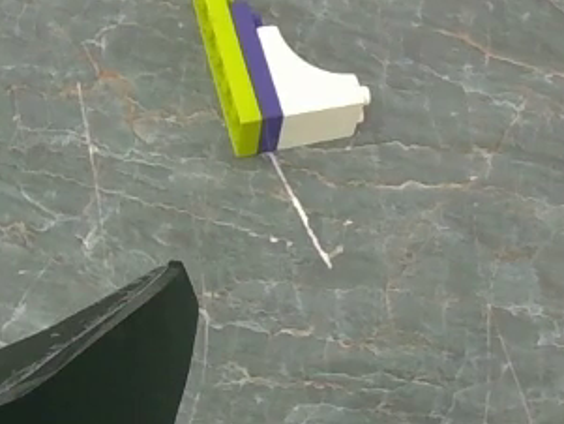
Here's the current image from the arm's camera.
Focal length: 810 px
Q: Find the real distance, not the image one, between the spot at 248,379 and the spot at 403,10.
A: Approximately 213 millimeters.
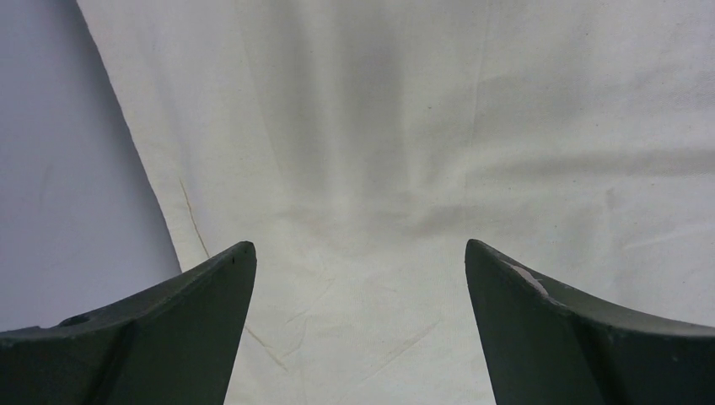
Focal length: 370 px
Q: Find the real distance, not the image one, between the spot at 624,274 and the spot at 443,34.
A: Approximately 171 millimeters.
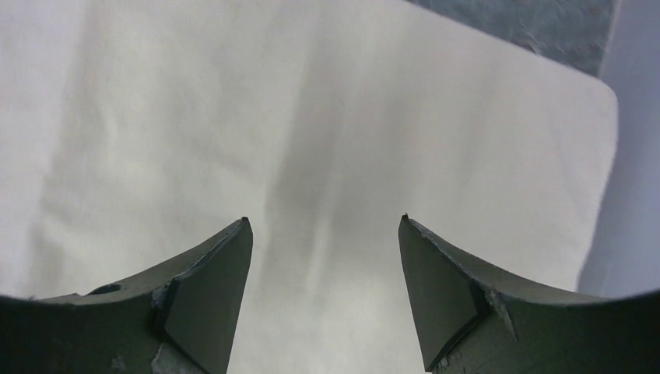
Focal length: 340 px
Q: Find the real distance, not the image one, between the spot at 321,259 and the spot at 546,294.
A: Approximately 131 millimeters.
